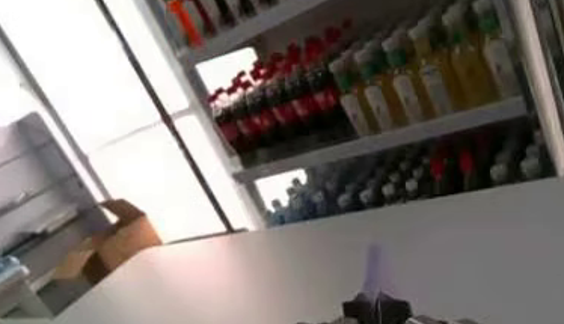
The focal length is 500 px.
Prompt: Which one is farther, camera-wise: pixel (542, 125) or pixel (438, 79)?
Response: pixel (438, 79)

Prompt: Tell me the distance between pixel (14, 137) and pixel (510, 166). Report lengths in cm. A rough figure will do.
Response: Estimated: 318 cm.

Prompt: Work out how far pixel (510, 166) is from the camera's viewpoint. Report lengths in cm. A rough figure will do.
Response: Pixel (510, 166) sits about 104 cm away.

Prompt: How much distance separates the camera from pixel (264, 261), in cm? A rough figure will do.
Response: 64 cm.

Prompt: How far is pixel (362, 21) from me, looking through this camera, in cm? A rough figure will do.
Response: About 141 cm.

